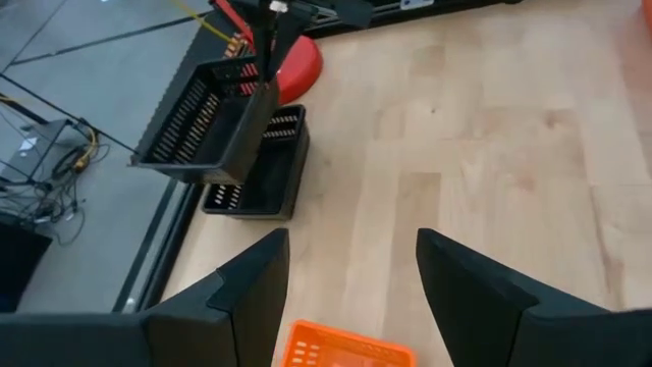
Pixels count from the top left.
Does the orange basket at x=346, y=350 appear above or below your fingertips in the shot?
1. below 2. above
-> 1
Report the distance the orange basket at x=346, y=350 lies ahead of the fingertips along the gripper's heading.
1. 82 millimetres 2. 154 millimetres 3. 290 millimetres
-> 2
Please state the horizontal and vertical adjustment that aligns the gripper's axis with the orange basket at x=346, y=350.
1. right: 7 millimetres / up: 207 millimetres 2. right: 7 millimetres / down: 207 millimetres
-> 2
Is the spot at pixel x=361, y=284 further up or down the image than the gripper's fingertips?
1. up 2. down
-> 2
